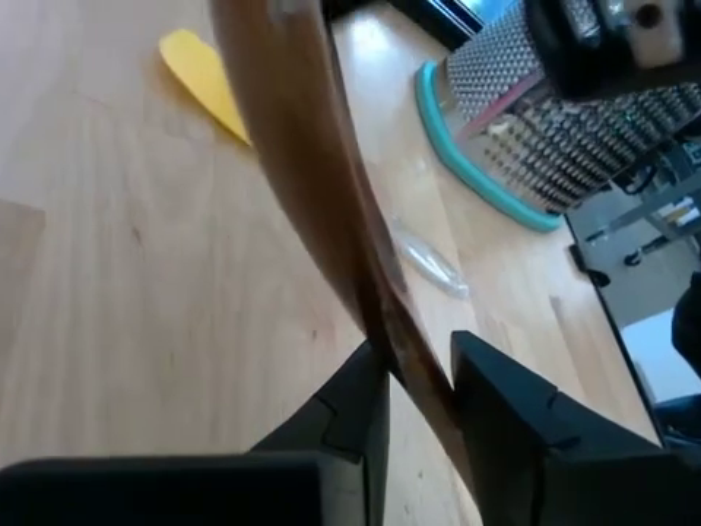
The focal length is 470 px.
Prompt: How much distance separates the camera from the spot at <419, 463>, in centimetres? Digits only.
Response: 15.6

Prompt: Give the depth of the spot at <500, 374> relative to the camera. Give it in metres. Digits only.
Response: 0.080

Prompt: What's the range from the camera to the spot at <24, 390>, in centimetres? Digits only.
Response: 10.0

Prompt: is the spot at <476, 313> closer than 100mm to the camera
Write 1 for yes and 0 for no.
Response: 0

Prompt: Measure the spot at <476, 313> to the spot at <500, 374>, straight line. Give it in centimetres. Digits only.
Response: 13.4

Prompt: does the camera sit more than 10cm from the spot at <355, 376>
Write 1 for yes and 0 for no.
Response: 0

